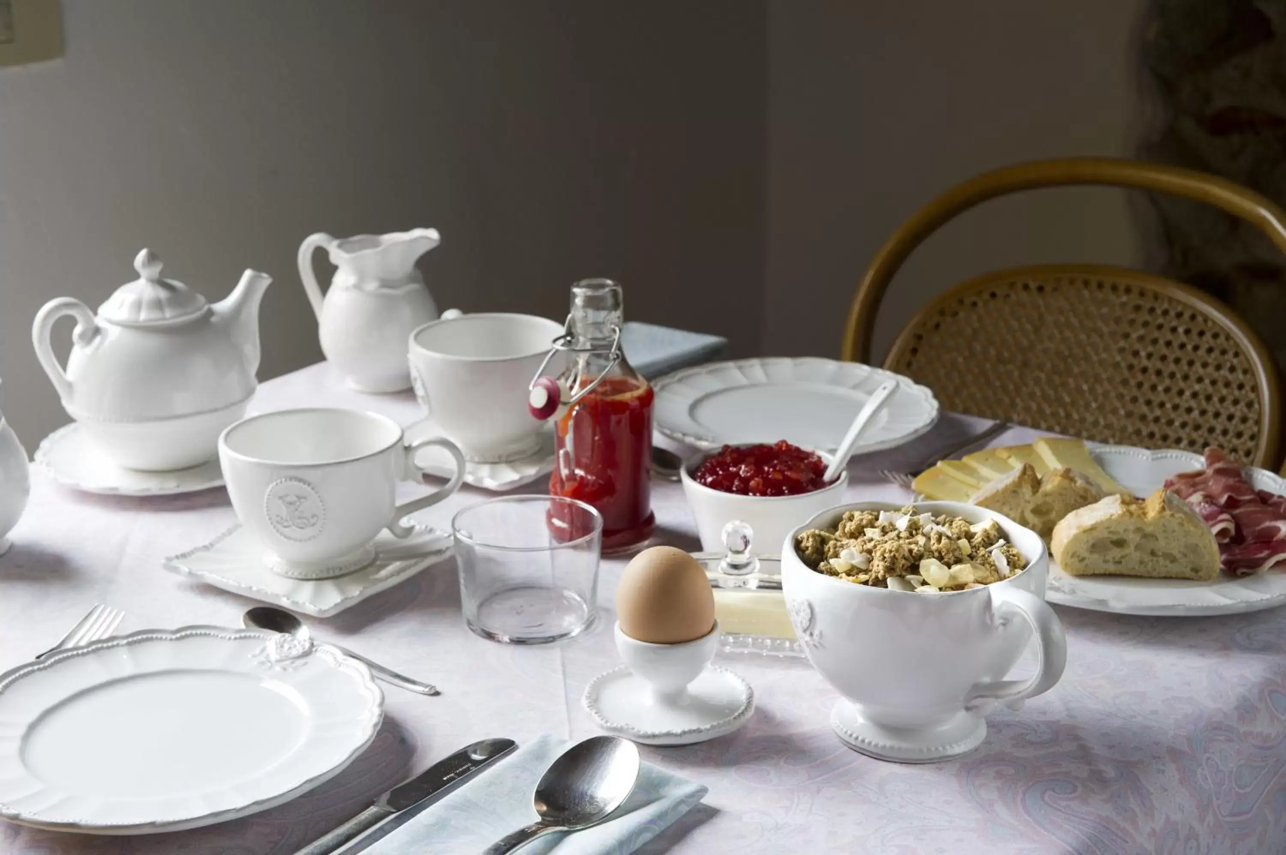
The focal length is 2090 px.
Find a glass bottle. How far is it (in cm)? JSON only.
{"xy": [603, 420], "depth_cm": 130.9}
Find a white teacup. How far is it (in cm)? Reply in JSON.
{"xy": [923, 646], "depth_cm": 104.5}
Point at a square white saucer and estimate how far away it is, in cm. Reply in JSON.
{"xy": [309, 594], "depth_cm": 123.6}
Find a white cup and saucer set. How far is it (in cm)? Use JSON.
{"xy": [319, 511], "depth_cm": 123.9}
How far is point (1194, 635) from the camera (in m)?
1.199
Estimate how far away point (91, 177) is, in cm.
187.5
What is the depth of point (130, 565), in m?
1.304
